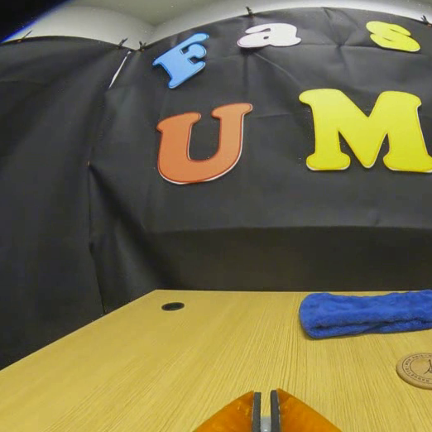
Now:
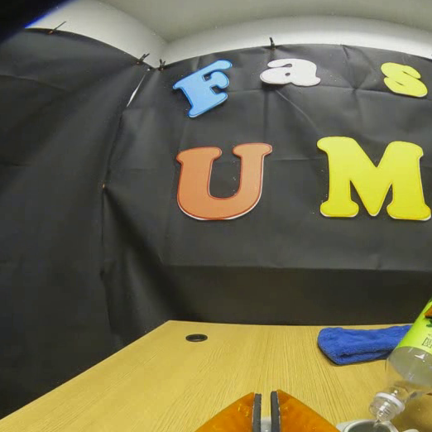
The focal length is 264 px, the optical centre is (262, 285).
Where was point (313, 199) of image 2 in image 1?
[298, 153]
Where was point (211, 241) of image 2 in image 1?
[192, 205]
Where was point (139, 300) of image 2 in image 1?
[129, 271]
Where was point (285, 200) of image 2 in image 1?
[268, 157]
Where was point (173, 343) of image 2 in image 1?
[147, 312]
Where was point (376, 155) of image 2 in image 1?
[367, 105]
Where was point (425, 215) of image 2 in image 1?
[429, 167]
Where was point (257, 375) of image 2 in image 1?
[215, 345]
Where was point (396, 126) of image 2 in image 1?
[387, 77]
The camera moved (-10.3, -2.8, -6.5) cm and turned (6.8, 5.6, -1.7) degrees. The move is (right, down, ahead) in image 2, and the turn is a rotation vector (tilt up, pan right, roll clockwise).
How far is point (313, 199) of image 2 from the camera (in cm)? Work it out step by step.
Match in image 1: (298, 153)
Lens distortion: too large to triangulate
Estimated depth ≈ 69.4 cm
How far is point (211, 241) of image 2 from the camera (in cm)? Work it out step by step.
Match in image 1: (192, 205)
Lens distortion: too large to triangulate
Estimated depth ≈ 73.9 cm
